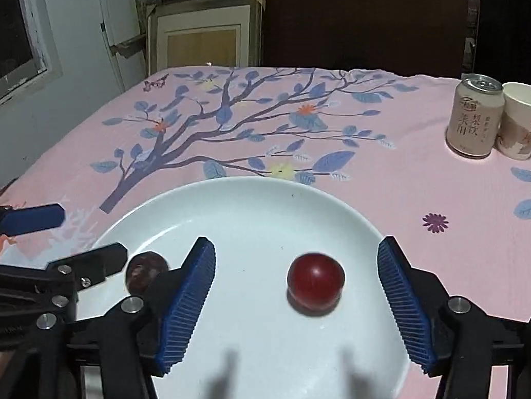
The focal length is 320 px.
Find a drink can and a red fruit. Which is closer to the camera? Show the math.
Drink can: at (479, 95), depth ≈ 31.1 cm
Red fruit: at (314, 277), depth ≈ 19.6 cm
Compare the depths: 19.6 < 31.1
Closer: red fruit
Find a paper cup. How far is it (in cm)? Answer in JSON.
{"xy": [528, 105], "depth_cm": 29.3}
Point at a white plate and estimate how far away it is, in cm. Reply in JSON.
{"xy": [274, 391], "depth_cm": 16.3}
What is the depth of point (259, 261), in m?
0.249
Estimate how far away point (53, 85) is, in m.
1.039
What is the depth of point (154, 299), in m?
0.076
